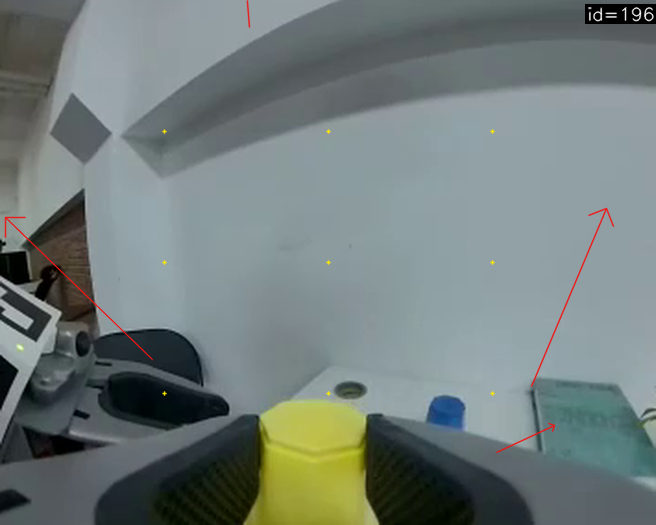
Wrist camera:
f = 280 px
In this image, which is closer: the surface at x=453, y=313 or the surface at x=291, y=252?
The surface at x=453, y=313 is closer.
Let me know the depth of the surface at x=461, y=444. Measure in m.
Estimated at 0.074 m.
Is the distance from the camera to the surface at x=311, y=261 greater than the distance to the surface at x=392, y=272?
Yes.
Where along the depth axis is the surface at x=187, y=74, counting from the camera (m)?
Around 0.584 m.
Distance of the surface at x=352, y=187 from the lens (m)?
The surface at x=352, y=187 sits about 0.590 m away.
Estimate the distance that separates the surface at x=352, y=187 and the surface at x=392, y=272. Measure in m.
They're about 0.199 m apart.
